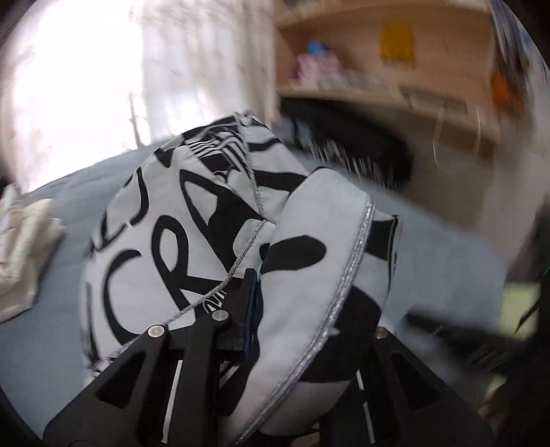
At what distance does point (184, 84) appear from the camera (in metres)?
1.187

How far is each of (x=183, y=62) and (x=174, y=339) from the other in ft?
5.433

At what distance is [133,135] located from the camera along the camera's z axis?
1190mm

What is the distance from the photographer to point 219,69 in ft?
4.049

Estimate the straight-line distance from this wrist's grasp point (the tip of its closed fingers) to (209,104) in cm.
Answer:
158.1

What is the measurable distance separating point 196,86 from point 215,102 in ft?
0.663

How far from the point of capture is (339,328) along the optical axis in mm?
63

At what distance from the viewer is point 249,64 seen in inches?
51.12

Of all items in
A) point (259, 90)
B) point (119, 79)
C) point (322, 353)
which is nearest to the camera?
point (322, 353)

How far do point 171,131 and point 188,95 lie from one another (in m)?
0.295

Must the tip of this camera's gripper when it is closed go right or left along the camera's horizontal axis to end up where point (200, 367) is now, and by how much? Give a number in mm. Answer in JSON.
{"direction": "left", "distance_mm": 20}

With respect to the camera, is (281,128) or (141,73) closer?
(141,73)

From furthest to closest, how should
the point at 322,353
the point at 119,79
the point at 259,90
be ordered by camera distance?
the point at 259,90 > the point at 119,79 > the point at 322,353

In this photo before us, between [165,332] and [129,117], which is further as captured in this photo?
[129,117]

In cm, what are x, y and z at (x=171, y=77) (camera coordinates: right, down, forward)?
(-70.8, -99.8, 111.1)

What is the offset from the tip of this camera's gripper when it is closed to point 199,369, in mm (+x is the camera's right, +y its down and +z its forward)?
(-20, 8, -84)

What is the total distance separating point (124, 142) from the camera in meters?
1.176

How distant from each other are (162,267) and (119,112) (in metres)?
1.561

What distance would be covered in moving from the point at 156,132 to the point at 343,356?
64.58 inches

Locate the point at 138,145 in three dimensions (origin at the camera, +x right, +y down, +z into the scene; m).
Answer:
(-0.968, -0.539, 1.238)

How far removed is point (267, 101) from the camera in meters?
1.515

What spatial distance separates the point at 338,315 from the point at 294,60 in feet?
5.605

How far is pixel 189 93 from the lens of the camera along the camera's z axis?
1242mm

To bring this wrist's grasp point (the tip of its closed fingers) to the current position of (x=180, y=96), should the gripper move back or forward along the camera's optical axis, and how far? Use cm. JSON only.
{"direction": "forward", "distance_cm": 109.2}

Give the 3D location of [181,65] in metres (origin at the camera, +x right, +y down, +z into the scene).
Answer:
(-0.640, -1.086, 1.098)

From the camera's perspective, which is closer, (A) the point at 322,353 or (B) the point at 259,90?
(A) the point at 322,353

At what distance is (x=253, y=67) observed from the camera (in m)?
1.321
